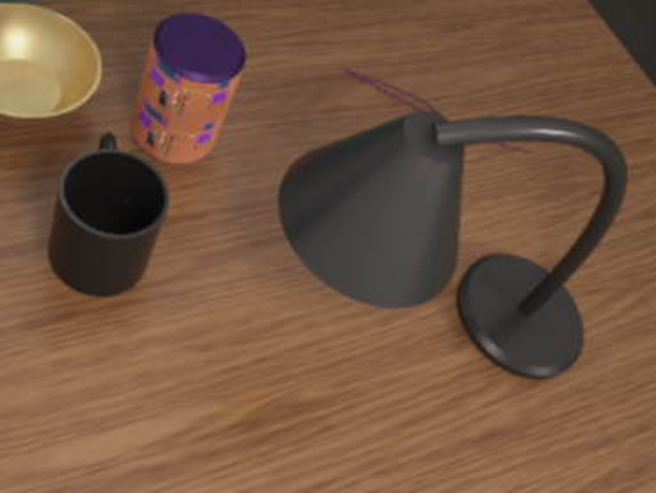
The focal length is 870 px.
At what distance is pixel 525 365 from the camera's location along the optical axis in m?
0.726

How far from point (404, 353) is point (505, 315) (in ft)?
0.323

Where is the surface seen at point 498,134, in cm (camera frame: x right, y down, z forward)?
(9.9, -6.5, 51.2)

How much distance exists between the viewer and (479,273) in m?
0.762

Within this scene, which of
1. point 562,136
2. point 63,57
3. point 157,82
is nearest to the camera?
point 562,136

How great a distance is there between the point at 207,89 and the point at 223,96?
21 millimetres

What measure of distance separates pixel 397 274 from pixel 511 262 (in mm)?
275

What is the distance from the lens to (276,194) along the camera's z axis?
0.754 meters

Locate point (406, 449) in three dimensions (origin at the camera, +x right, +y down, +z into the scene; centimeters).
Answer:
(5.8, 15.2, 66.5)

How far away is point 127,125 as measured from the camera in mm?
737

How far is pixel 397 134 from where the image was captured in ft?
1.663

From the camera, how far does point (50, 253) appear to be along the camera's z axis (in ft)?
2.077

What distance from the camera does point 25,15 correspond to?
0.720 metres

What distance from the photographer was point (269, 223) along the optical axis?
73.4 cm

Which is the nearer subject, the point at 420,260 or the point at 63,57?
the point at 420,260

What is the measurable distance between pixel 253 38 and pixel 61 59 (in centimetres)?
20.0

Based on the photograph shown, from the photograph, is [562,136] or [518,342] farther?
[518,342]
